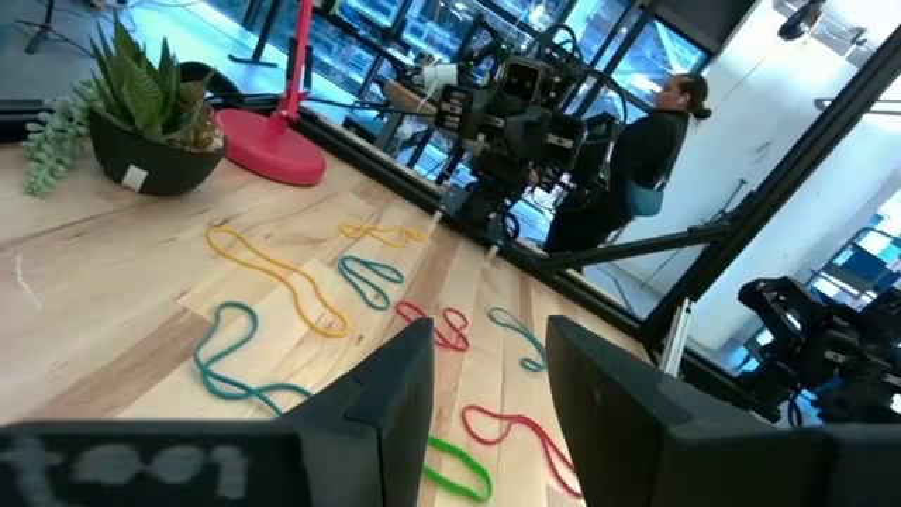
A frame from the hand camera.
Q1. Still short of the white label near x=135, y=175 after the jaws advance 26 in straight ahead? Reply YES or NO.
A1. NO

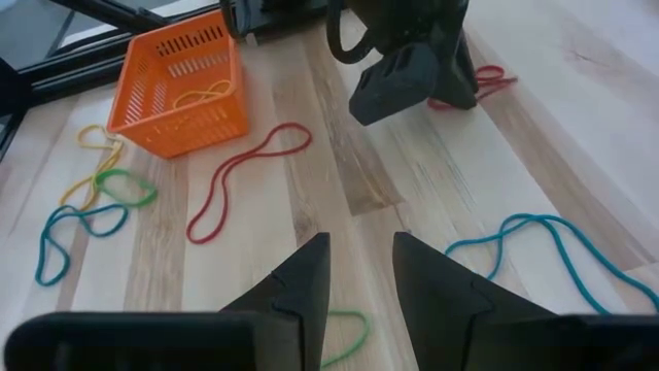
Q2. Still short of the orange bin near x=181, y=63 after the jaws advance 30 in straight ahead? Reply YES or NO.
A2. NO

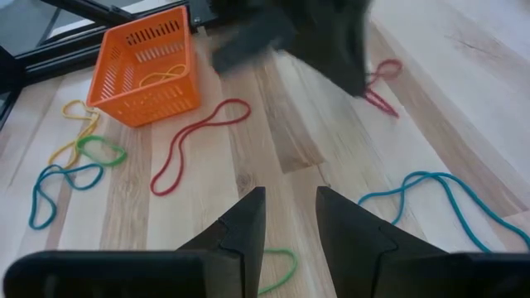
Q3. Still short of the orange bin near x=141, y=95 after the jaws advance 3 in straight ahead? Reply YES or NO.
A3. YES

